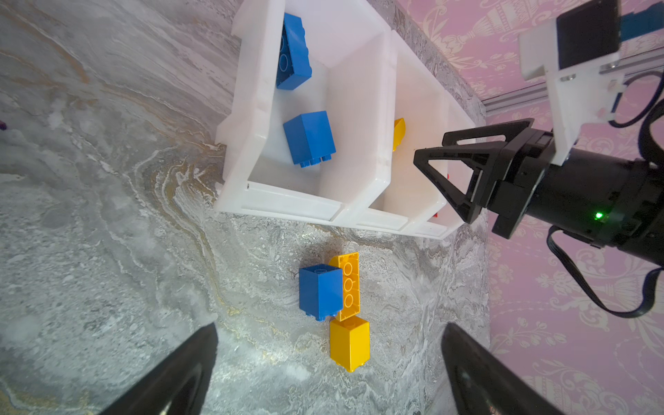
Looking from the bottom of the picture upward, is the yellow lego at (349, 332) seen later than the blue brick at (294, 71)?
No

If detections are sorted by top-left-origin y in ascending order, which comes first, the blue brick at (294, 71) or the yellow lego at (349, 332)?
The blue brick

